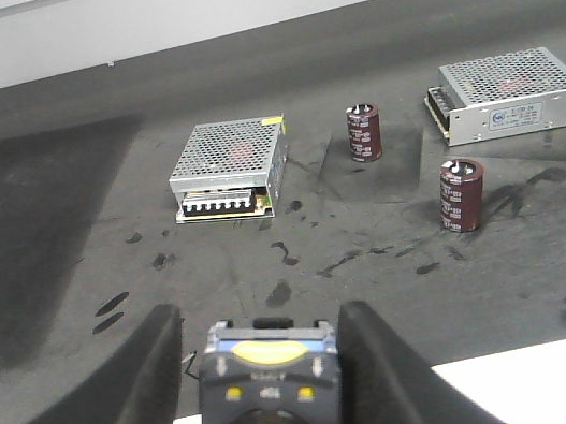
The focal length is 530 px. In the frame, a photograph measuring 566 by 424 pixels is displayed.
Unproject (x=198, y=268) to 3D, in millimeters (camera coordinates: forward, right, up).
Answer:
(450, -73, -49)

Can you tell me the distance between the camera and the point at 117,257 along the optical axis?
1.585 feet

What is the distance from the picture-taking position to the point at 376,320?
105mm

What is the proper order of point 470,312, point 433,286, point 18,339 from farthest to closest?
point 18,339 > point 433,286 > point 470,312

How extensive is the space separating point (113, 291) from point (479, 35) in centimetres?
57.7

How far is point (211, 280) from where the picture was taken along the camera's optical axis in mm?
435

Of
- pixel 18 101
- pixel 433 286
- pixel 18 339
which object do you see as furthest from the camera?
pixel 18 101

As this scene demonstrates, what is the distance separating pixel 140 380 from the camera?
0.083 m

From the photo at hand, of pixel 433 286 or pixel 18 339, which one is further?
pixel 18 339

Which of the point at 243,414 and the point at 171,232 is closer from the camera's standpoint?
the point at 243,414

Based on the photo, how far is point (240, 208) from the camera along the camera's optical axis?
489 mm

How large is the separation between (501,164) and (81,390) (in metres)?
0.472

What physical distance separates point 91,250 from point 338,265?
0.239 meters

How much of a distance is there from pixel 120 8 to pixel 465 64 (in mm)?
595

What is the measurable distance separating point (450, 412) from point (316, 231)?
0.387 m

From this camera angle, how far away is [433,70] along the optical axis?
66.6cm

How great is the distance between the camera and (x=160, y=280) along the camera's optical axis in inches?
17.56

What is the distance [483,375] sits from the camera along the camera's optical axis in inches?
11.65

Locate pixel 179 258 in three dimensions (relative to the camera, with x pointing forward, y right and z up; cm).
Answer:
(46.5, -9.2, -4.1)

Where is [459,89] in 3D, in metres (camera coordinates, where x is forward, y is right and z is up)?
(0.529, 0.173, 0.121)

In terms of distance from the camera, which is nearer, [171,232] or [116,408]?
[116,408]

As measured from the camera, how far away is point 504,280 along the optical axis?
15.06 inches

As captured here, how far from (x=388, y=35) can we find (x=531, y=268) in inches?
19.55
